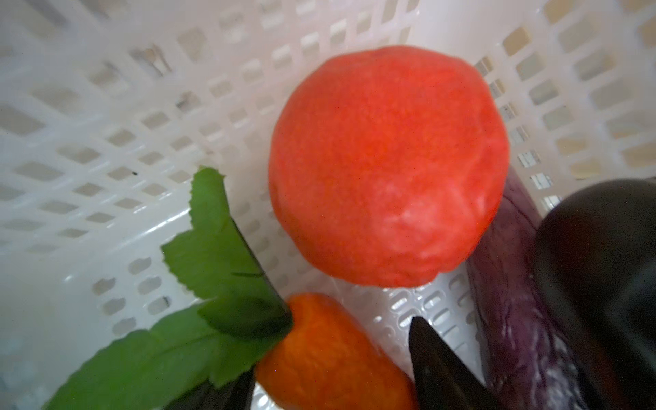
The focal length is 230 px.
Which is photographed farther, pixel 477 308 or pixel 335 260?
pixel 477 308

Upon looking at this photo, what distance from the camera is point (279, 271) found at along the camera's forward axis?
11.0 centimetres

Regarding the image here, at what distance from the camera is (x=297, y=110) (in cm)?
6.2

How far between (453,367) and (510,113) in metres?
0.097

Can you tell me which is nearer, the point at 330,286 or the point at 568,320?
the point at 568,320

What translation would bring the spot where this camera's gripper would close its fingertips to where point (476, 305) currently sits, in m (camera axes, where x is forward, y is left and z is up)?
(0.011, -0.065, 0.005)

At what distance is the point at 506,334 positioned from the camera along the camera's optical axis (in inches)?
3.67

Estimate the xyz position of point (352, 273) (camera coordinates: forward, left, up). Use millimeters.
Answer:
(62, -4, -19)

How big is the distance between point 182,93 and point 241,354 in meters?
0.073

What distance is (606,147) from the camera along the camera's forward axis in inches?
3.15

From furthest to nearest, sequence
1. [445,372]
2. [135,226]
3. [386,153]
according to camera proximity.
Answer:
1. [135,226]
2. [445,372]
3. [386,153]

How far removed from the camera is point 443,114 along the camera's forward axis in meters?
0.055

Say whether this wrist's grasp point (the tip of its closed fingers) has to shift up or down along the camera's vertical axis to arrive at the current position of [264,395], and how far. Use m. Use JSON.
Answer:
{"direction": "down", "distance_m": 0.034}

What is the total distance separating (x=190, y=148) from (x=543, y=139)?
0.136 metres

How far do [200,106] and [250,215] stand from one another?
5.2cm

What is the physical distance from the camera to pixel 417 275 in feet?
0.200

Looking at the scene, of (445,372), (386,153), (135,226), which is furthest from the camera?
(135,226)

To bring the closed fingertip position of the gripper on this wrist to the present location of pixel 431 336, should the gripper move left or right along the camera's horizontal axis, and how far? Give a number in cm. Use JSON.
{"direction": "right", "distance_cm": 3.5}

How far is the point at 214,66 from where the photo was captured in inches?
2.50

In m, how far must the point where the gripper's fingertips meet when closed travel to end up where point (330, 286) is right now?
0.021

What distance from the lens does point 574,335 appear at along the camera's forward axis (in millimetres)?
62

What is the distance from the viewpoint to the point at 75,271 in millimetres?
95

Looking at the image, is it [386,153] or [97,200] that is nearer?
[386,153]

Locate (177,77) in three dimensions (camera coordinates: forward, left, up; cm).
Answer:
(6.1, 4.2, 3.0)

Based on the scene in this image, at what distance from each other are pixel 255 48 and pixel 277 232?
72mm

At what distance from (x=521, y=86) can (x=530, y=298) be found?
0.256 ft

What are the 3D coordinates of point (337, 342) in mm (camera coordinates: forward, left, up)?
(75, 0, -44)
